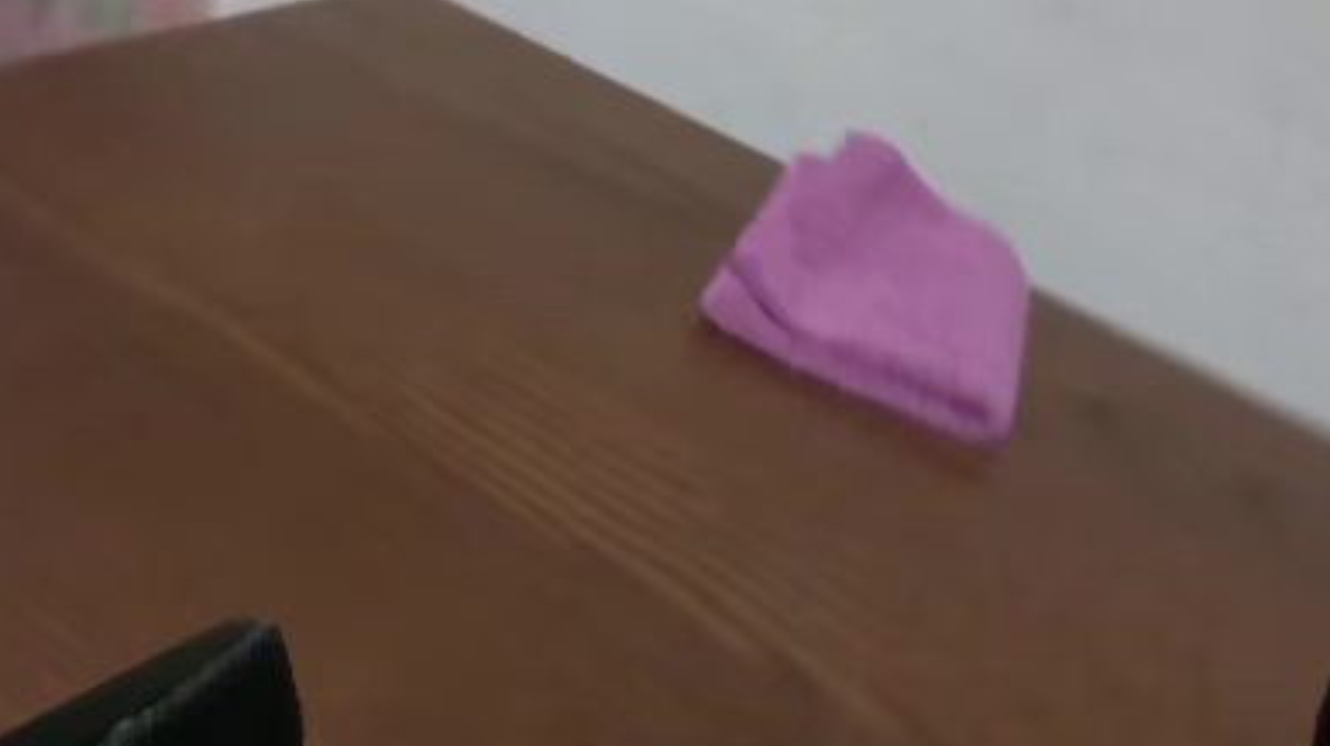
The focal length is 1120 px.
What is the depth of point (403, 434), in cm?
40.5
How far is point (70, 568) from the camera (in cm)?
31.9
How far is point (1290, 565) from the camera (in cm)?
51.0
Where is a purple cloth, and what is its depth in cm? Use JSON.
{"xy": [871, 287], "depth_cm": 54.4}
